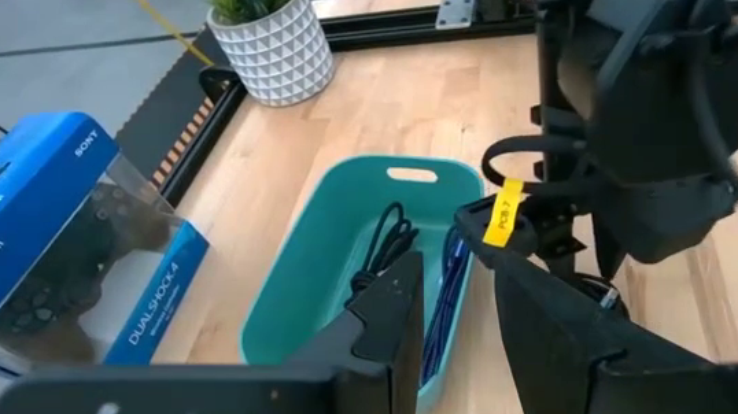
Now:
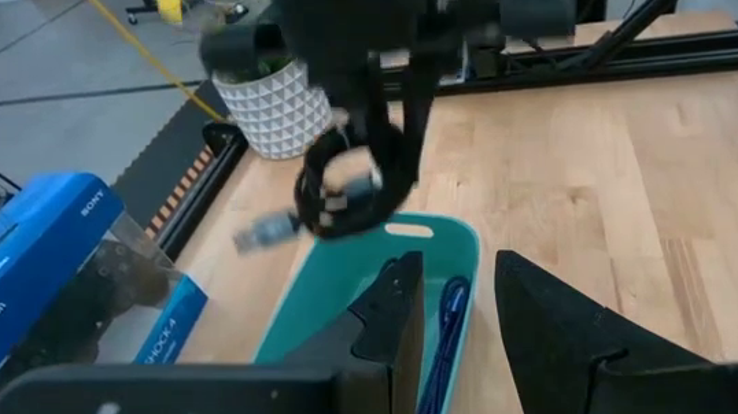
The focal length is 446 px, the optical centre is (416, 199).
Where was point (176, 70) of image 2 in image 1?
[174, 20]
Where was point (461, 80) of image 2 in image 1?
[467, 23]
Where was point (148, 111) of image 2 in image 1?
[145, 63]
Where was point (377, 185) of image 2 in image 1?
moved
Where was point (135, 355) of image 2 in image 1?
[138, 299]
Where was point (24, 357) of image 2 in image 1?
[27, 295]
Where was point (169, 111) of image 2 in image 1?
[167, 64]
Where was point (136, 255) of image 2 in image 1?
[135, 200]
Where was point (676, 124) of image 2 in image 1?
hidden
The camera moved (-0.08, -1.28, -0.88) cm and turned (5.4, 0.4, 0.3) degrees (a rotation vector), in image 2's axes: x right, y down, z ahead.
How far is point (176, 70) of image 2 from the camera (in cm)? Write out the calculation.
Match in image 1: (174, 20)
Lens distortion: small
With the camera's turn undone = (174, 20) rotated by (-5.4, -0.4, -0.3) degrees = (177, 68)
Disparity in y = 68 − 70 = -2 px, too small to triangulate
Depth by eye ≈ 322.5 cm
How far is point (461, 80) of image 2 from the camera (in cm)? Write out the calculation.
Match in image 1: (467, 23)
Lens distortion: small
With the camera's turn undone = (467, 23) rotated by (-5.4, -0.4, -0.3) degrees = (461, 70)
Disparity in y = 70 − 80 = -10 px
Pixels from centre = 70 − 199 = -129 px
Depth = (focal length × move down − pixels from centre × move ahead) ÷ disparity = (446 × (-1.28) − (-129) × (-0.88)) ÷ (-10) = (-570.88 − 113.52) ÷ (-10) = -684.4 ÷ (-10) = 68.4 cm
